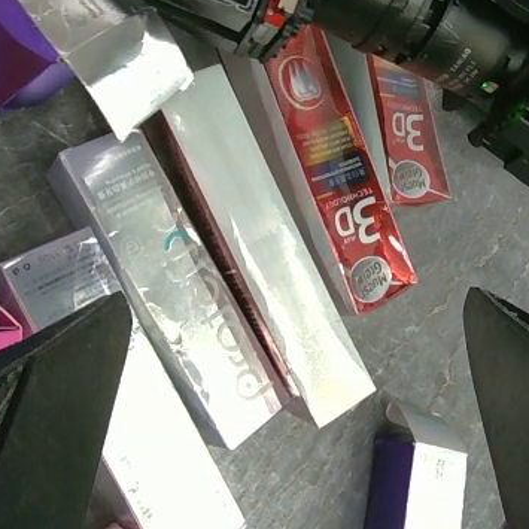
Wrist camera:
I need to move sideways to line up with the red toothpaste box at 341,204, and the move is 27 mm right.
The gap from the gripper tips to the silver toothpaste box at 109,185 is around 170 mm.
